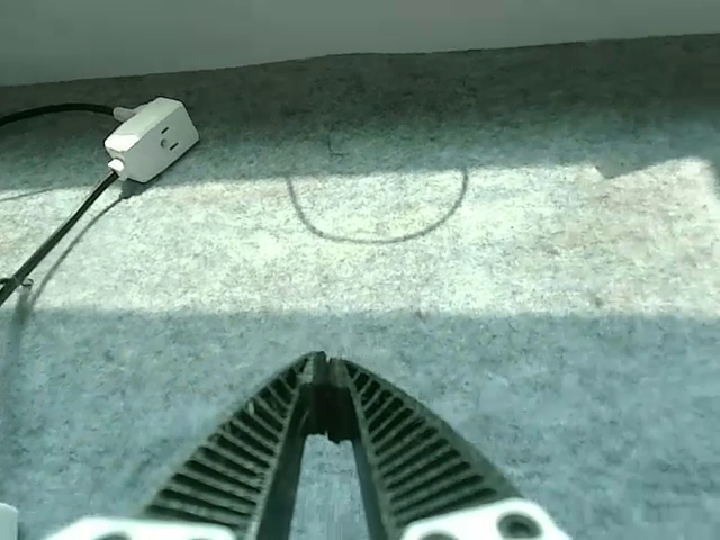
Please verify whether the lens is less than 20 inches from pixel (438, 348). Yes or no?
Yes
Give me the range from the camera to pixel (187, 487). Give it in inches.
Pixel (187, 487) has a depth from the camera of 3.3 inches.
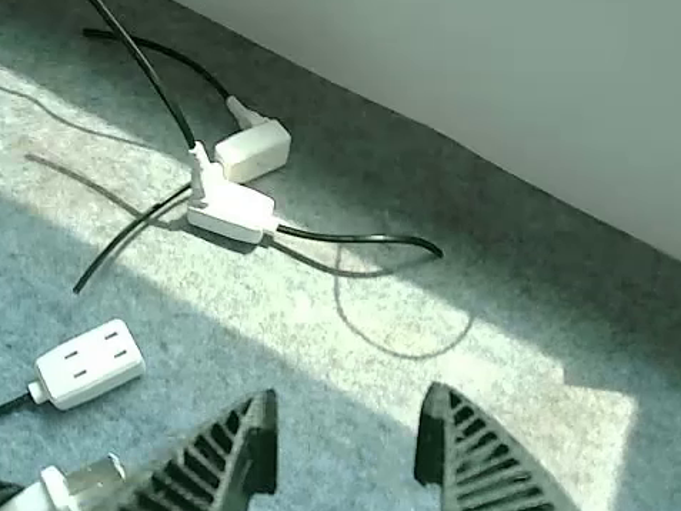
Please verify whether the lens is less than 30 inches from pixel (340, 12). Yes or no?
Yes
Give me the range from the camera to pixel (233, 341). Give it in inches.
Pixel (233, 341) has a depth from the camera of 14.3 inches.
